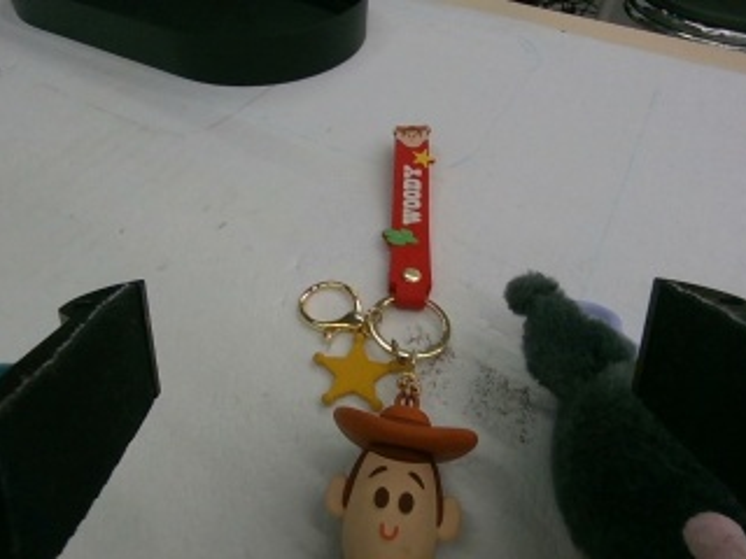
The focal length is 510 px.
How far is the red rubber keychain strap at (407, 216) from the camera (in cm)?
22.1
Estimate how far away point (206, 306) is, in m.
0.196
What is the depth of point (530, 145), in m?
0.266
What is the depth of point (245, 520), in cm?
14.5
